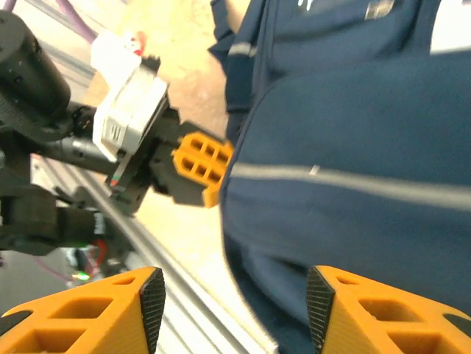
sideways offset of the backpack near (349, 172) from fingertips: right by 6.7 centimetres
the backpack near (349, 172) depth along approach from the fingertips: 9.0 centimetres
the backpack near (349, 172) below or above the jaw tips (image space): above
